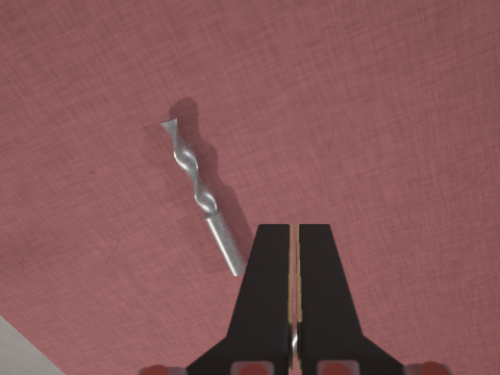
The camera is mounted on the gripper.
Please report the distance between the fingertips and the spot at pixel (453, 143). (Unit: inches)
4 in
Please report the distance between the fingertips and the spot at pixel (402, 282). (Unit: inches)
4 in
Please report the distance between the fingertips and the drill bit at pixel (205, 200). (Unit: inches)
3 in
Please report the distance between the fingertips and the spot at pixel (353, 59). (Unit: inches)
3 in
